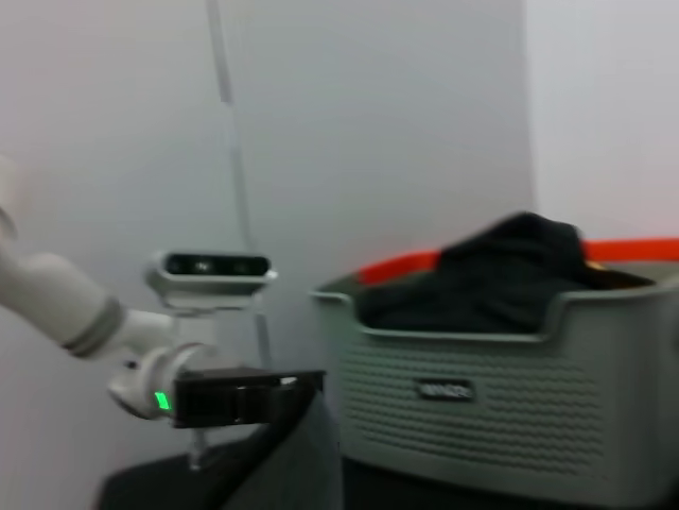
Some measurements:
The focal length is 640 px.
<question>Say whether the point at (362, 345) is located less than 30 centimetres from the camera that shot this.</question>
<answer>No</answer>
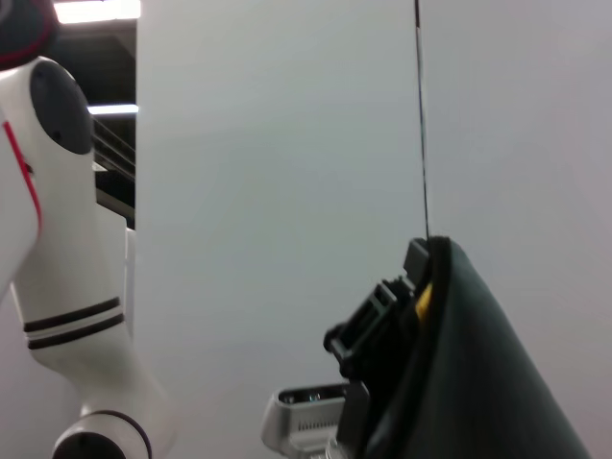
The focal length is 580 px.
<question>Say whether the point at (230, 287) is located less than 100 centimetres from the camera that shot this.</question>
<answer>Yes</answer>
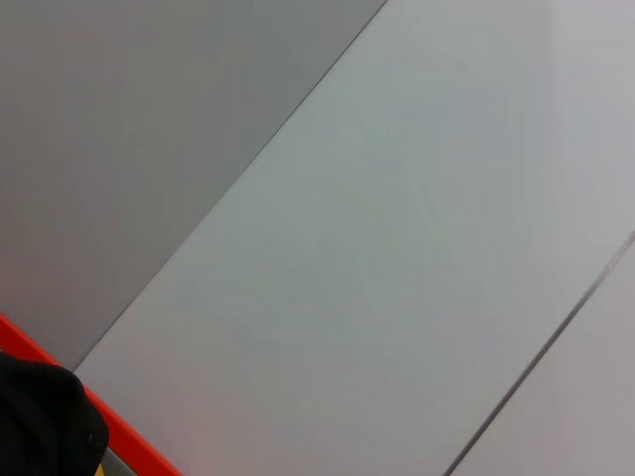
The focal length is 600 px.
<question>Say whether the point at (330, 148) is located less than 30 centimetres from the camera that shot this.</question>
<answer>No</answer>
